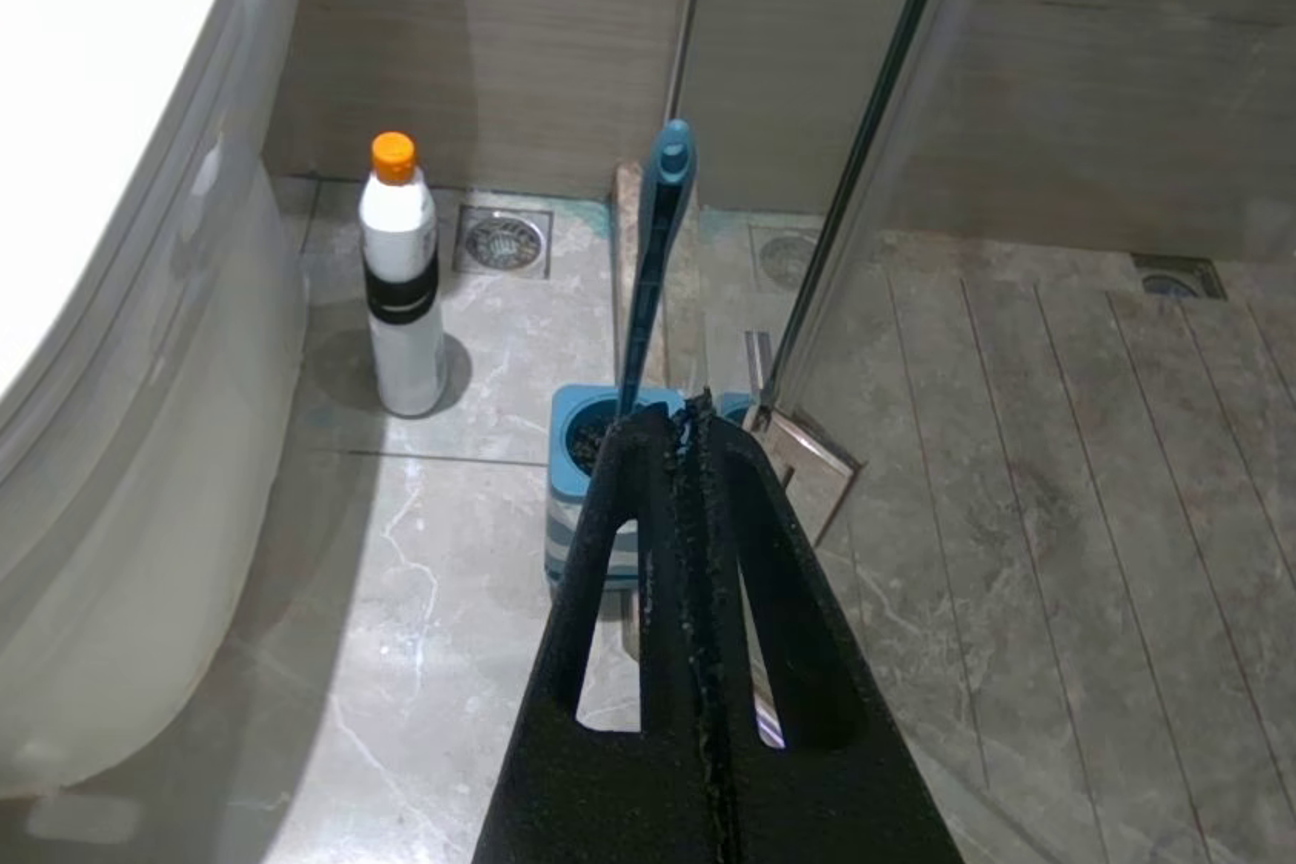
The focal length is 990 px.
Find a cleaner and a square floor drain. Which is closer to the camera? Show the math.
Cleaner: pixel (395, 205), depth ≈ 71.8 cm
Square floor drain: pixel (505, 235), depth ≈ 102.6 cm
Comparison: 71.8 < 102.6
Answer: cleaner
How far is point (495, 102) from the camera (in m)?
0.97
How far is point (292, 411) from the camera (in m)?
0.88
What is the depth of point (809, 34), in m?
0.87
